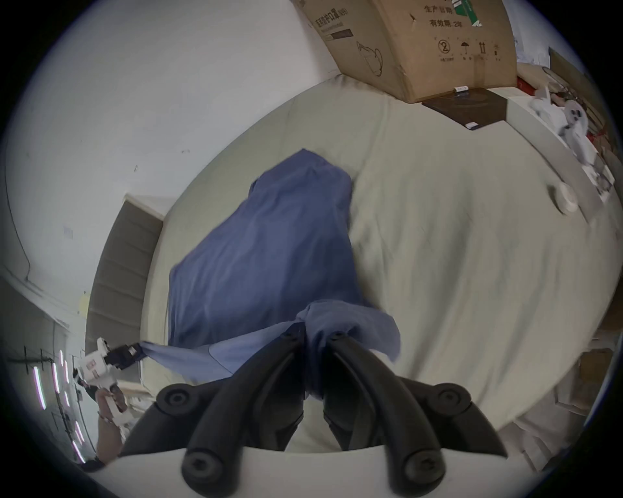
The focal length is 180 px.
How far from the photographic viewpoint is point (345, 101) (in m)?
0.441

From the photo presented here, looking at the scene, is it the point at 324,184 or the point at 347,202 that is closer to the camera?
the point at 347,202

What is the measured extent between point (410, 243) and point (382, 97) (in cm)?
45.2

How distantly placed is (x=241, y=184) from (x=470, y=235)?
556mm

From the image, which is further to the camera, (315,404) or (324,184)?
(324,184)

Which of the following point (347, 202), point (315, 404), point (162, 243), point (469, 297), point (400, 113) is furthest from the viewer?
point (162, 243)

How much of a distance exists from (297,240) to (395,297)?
174mm

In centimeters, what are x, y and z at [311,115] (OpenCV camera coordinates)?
(0.1, -43.5, 49.6)

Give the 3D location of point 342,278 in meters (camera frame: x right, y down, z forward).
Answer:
(0.040, 0.039, 0.237)

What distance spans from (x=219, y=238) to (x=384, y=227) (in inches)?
15.40

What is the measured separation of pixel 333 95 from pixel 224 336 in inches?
30.84

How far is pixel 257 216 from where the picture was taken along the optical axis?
0.380 meters

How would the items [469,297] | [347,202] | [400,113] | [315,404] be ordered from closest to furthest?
[469,297]
[315,404]
[347,202]
[400,113]

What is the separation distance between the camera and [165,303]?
51.9 cm

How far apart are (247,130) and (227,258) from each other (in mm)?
770

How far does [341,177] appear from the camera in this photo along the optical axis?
0.300 metres

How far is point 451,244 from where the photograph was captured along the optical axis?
7.28 inches

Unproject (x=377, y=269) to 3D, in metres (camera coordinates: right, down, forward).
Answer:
(0.084, 0.026, 0.223)

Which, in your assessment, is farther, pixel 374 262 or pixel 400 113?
pixel 400 113

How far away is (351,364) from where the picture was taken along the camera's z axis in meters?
0.064

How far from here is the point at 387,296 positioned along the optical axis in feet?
0.672

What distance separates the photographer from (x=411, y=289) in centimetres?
19.3

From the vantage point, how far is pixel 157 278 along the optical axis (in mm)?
682
